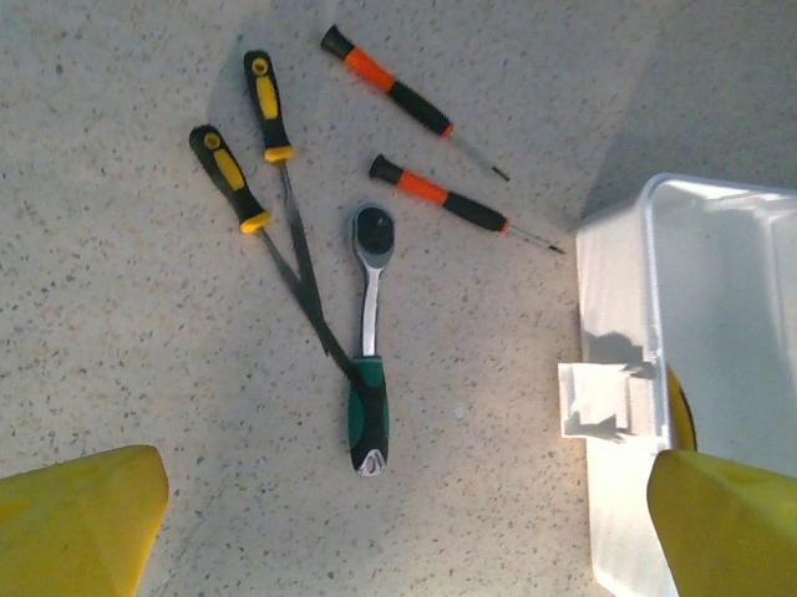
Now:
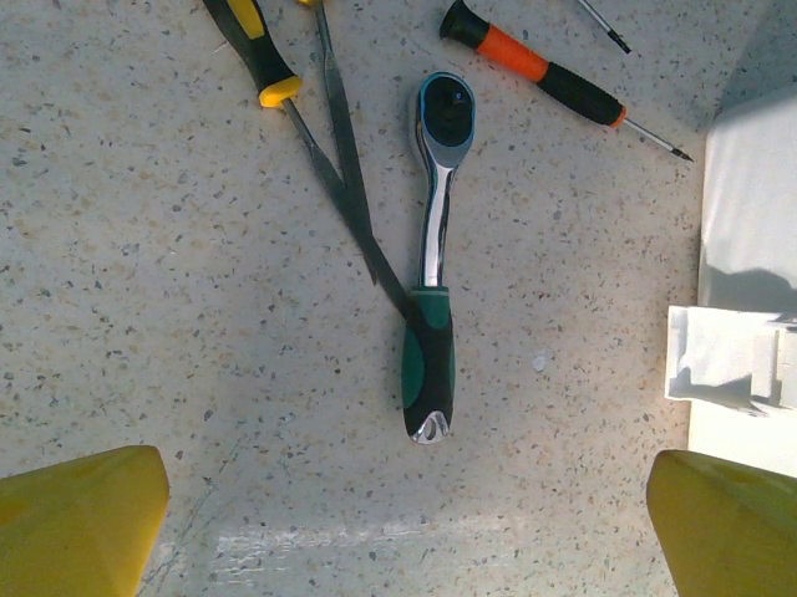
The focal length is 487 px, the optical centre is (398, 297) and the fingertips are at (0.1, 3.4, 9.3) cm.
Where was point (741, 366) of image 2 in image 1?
[610, 406]
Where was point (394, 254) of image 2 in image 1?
[340, 332]
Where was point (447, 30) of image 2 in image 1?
[374, 173]
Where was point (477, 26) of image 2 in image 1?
[394, 171]
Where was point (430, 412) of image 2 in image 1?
[370, 450]
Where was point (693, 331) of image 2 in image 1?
[578, 382]
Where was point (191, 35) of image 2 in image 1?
[193, 187]
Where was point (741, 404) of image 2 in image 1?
[611, 436]
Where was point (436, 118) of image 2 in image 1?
[366, 235]
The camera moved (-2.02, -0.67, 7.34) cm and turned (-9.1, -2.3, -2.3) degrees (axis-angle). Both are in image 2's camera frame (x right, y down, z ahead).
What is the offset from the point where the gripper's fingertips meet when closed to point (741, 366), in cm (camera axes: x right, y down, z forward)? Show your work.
Same point in image 1: (610, 406)
Lens distortion: small
Without the rotation = (610, 406) rotated by (9.1, 2.3, 2.3) degrees = (625, 337)
Disparity in x = 625 - 741 = -116 px
Pixels from centre = 625 - 398 = 227 px
Depth = (focal length · move right - pixels from centre · move ahead) / disparity = (487 · (-2.02) - 227 · 7.34) / (-116) = (-983.74 - 1666.18) / (-116) = -2649.92 / (-116) = 22.8 cm
Right of the camera ≈ 16.3 cm
Down from the camera ≈ 3.3 cm
Offset = (right, down, depth) - fingertips = (16.3, 3.3, 22.8) - (0.1, 3.4, 9.3) = (16.2, -0.1, 13.5) cm
Between the fingers? no
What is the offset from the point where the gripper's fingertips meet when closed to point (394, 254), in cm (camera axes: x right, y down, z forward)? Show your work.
Same point in image 1: (340, 332)
Lens distortion: small
Without the rotation = (340, 332) rotated by (9.1, 2.3, 2.3) degrees = (360, 253)
Disparity in x = 360 - 394 = -34 px
Pixels from centre = 360 - 398 = -38 px
Depth = (focal length · move right - pixels from centre · move ahead) / disparity = (487 · (-2.02) - (-38) · 7.34) / (-34) = (-983.74 - (-278.92)) / (-34) = -704.82 / (-34) = 20.7 cm
Right of the camera = (x - centre x) · depth / focal length = (394 - 398) · 20.7 / 487 = -0.2 cm
Down from the camera = (y - centre y) · depth / focal length = (254 - 297) · 20.7 / 487 = -1.8 cm
Offset = (right, down, depth) - fingertips = (-0.2, -1.8, 20.7) - (0.1, 3.4, 9.3) = (-0.3, -5.2, 11.4) cm
Between the fingers? no
